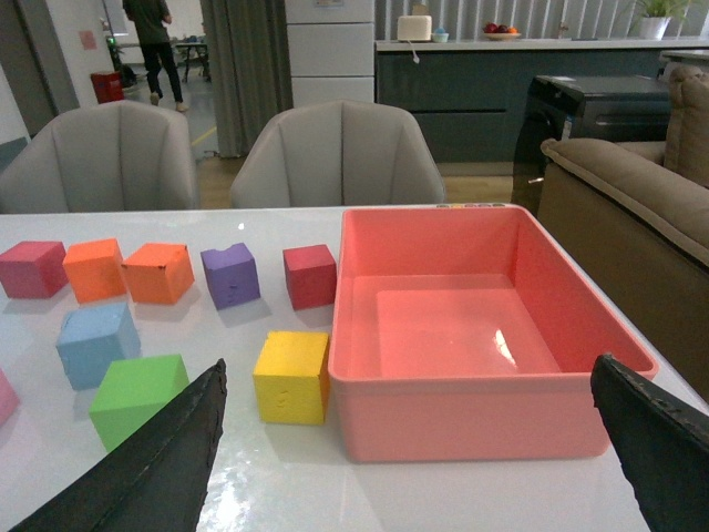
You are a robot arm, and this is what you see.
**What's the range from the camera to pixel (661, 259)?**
about 109.5 cm

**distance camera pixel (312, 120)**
about 105.0 cm

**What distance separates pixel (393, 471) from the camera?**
about 36.9 cm

